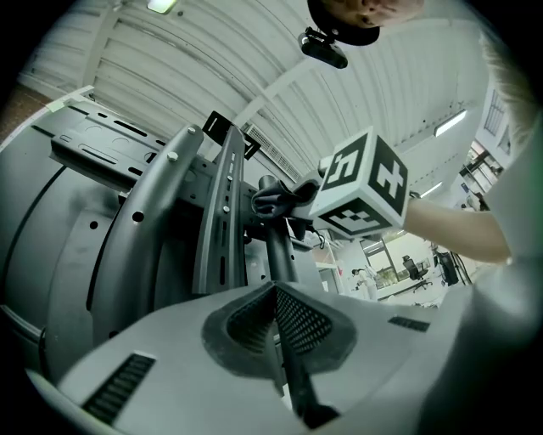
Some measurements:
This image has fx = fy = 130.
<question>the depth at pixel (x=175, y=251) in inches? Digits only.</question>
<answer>6.5</answer>
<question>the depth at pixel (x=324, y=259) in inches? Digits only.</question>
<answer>74.9</answer>
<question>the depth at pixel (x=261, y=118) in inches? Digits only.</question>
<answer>50.0</answer>
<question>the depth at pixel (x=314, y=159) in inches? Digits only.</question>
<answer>71.0</answer>
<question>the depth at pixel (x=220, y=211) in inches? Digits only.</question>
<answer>8.0</answer>
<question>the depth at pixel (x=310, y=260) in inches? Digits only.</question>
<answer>21.8</answer>
